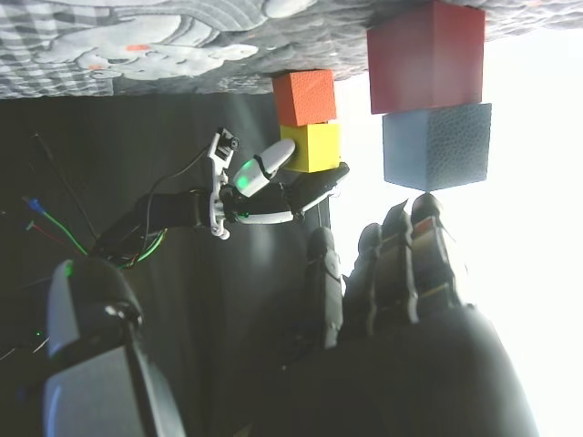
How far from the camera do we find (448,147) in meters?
0.204

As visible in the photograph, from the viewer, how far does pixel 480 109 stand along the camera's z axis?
0.665ft

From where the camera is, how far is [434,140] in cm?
19.9

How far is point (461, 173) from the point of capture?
211mm
